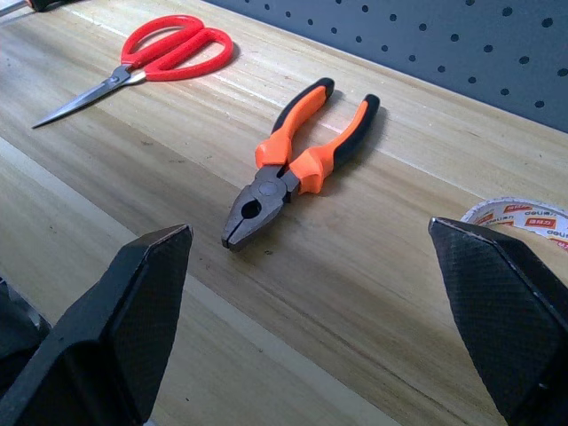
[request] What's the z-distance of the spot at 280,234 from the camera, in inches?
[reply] 7.4 inches.
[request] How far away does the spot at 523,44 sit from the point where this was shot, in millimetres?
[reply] 229 millimetres.
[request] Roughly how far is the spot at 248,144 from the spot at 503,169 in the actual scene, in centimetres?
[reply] 16.4 centimetres.
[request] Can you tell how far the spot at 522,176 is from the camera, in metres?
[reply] 0.217 metres.
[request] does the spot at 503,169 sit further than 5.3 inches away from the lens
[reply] Yes.
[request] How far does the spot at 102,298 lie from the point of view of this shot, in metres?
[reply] 0.064 metres.
